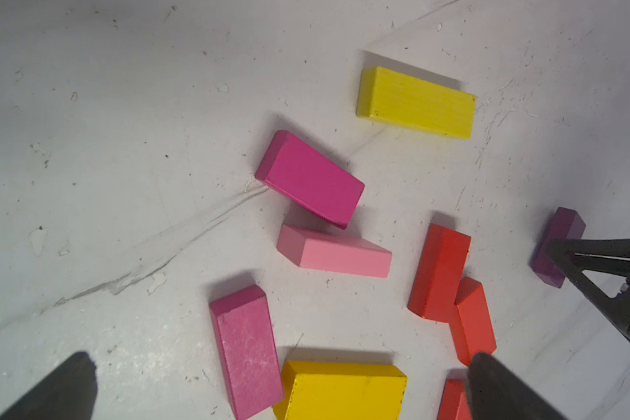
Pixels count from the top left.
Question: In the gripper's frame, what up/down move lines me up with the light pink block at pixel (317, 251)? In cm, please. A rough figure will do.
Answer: down 4

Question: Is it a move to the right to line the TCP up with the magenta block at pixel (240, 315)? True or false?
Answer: false

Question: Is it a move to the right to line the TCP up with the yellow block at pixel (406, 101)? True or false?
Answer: true

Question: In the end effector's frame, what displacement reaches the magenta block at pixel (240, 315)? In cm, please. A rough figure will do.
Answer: left 2 / down 6 / forward 8

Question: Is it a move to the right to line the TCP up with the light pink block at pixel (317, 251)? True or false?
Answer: true

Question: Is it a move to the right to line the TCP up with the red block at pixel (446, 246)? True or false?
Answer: true

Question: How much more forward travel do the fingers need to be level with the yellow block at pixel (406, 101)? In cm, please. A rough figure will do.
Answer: 16

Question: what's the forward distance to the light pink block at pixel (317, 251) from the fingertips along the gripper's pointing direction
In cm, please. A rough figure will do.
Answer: 9

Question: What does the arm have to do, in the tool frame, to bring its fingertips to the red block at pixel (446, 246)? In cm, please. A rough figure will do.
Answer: right 11 / down 8 / forward 14

